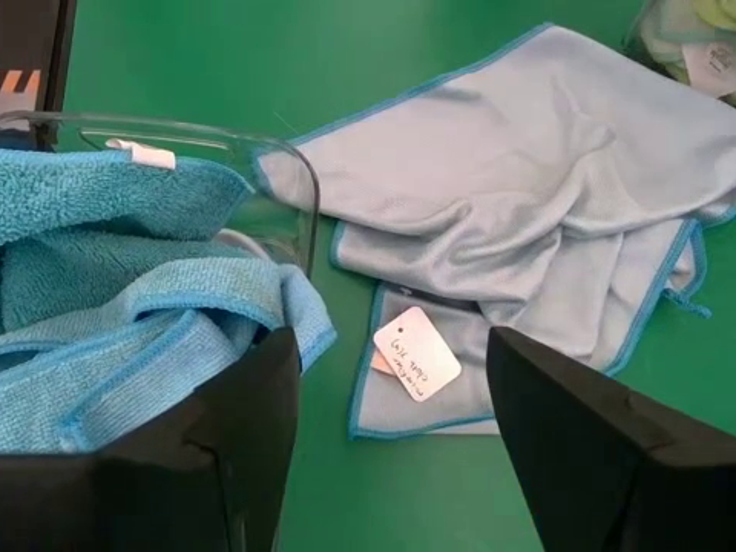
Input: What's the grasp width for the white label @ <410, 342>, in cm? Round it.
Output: It measures about 3 centimetres.
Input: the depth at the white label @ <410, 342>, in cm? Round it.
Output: Estimated at 30 centimetres.
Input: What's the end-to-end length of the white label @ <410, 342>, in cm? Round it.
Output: That's around 5 centimetres.
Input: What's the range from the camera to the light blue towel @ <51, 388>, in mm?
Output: I'd say 200 millimetres.
